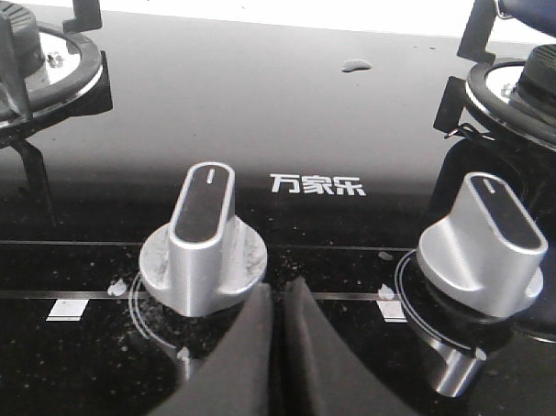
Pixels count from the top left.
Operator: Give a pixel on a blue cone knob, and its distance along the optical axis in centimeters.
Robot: No blue cone knob visible
